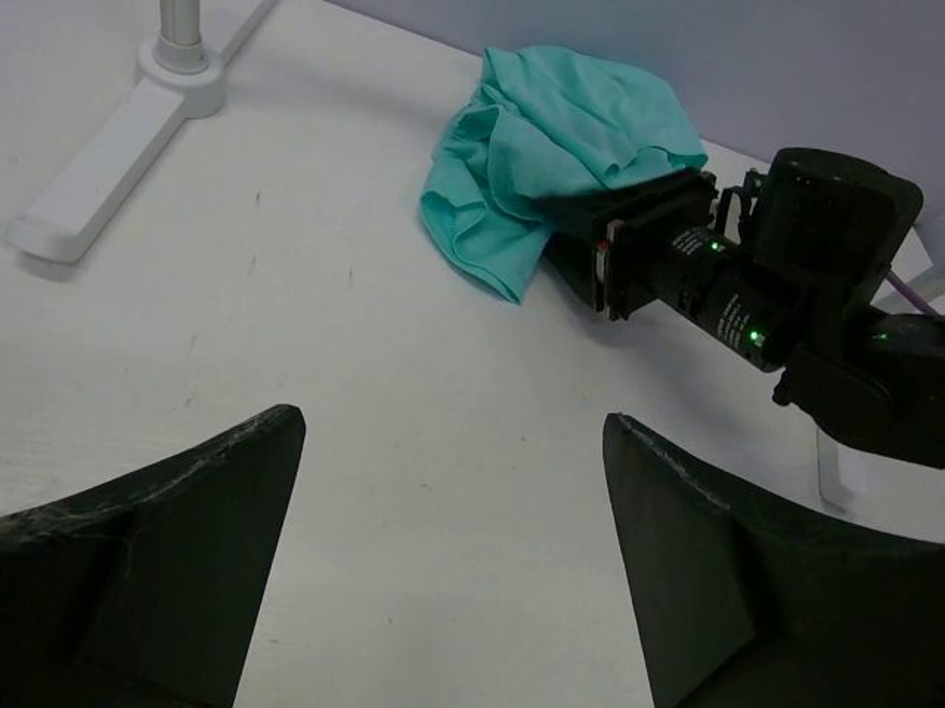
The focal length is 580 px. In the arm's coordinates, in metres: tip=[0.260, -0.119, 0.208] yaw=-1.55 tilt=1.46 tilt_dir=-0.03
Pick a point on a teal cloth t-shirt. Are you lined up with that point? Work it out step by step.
Teal cloth t-shirt: at (555, 121)
Spot straight below the gripper: (314, 578)
Offset right in the image ≈ 0.135 m
Offset up in the image ≈ 0.369 m
Image right, in the arm's axes = (cos(yaw), sin(yaw)) = (cos(-1.55), sin(-1.55)) = (0.021, -1.000)
Image up, in the arm's axes = (-sin(yaw), cos(yaw)) = (1.000, 0.021)
Move = offset right × image right + offset up × image up = 0.135 × (0.021, -1.000) + 0.369 × (1.000, 0.021) = (0.372, -0.127) m
New position = tip + move = (0.260, -0.119) + (0.372, -0.127) = (0.632, -0.246) m
Length of the move = √(0.372² + (-0.127)²) = 0.393 m
Lined up (within 0.02 m)? 0.393 ≥ 0.02, so no
